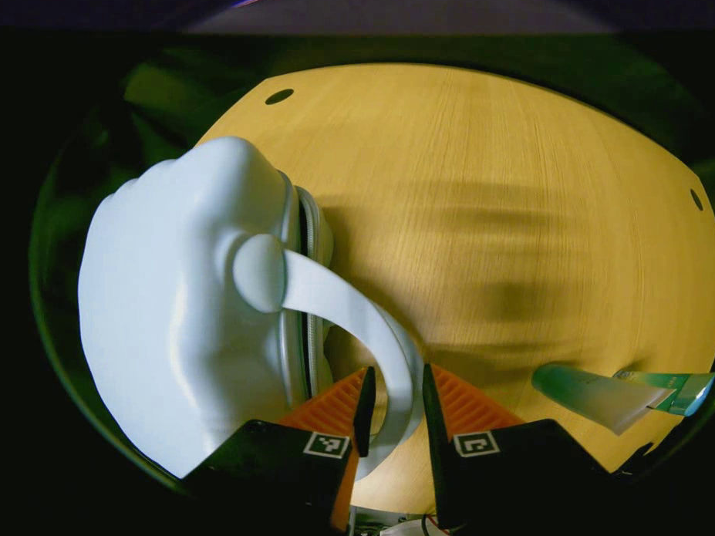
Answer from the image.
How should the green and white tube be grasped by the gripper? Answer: Gently, without squeezing out its contents
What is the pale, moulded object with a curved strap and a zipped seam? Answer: A zipped carrying case
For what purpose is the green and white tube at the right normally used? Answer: It is normally used to hold and dispense a cream, gel or similar product.
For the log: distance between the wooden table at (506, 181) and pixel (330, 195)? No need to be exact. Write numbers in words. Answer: seventeen centimetres
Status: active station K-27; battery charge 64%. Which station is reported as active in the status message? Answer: The active station is K-27.
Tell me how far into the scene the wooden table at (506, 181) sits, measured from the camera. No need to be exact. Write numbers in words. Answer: nineteen centimetres
